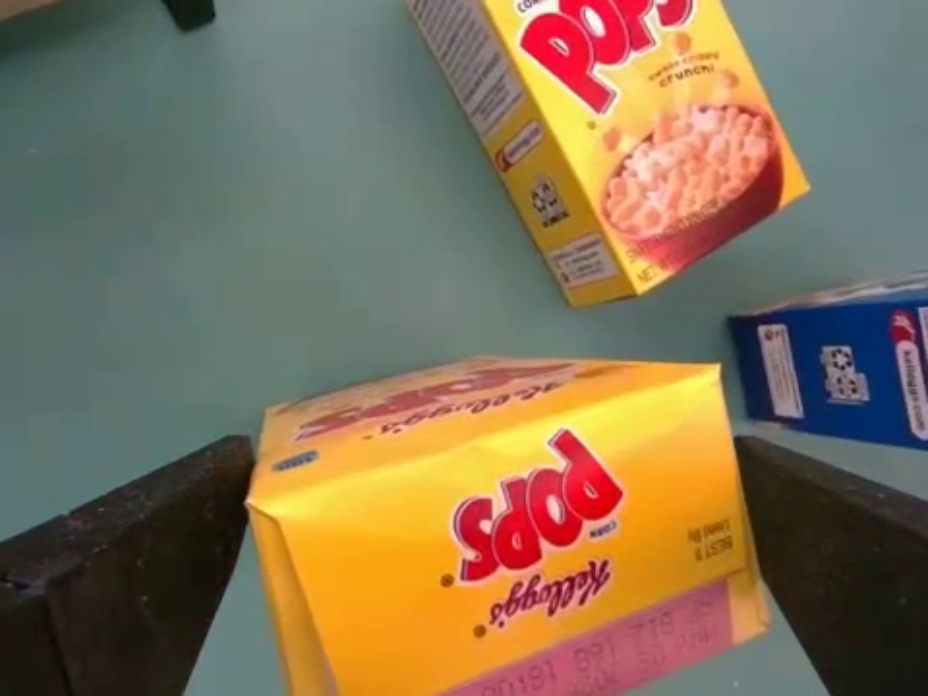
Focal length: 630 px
Would you say the upright yellow cereal box at <499, 532> is less than 6.3 cm from the gripper's fingertips? Answer yes or no. -> Yes
